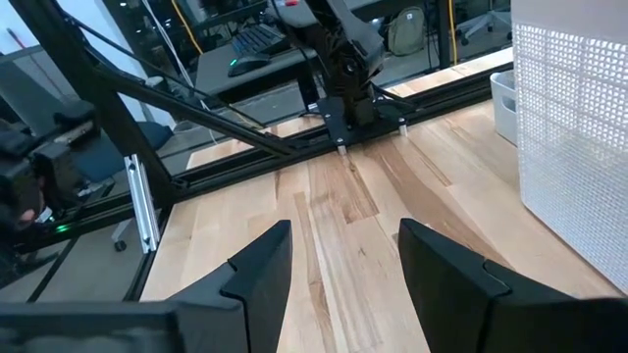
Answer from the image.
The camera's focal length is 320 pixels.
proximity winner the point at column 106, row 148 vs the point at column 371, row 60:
The point at column 371, row 60
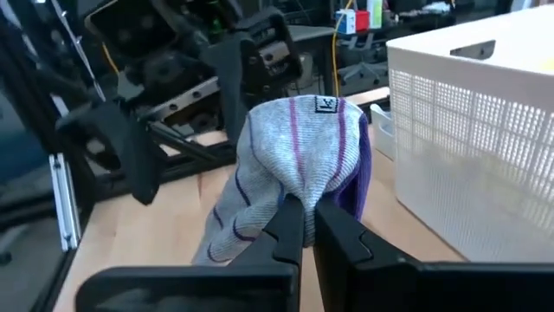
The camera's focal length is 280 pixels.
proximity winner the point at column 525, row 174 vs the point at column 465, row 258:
The point at column 525, row 174
